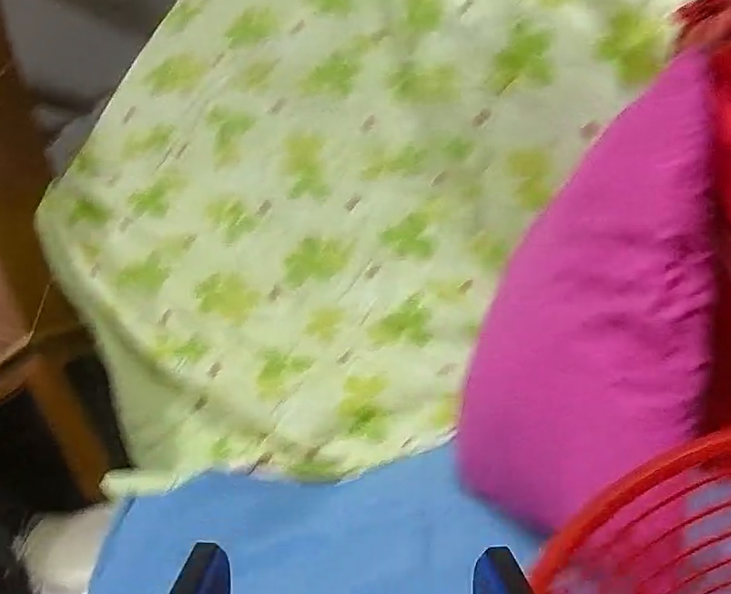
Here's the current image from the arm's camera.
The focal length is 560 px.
Please identify which of the surface at column 364, row 25 and the surface at column 157, row 589 is nearest the camera.
Answer: The surface at column 157, row 589
Looking at this photo, is the surface at column 236, row 464 or the surface at column 29, row 187 farther from where the picture was taken?
Answer: The surface at column 29, row 187
Range to the surface at column 228, row 155? I need it in centimetres.
Answer: About 113.8 cm
Compute the depth of the surface at column 90, row 332 in camera coordinates. I need it in centimetres.
Answer: About 121.2 cm
What distance is the surface at column 260, row 214 from the camera at? I need it in centimetres.
Answer: About 112.6 cm
distance from the surface at column 90, row 332 to the surface at column 260, row 214? I need it in centimetres.
Answer: About 50.2 cm
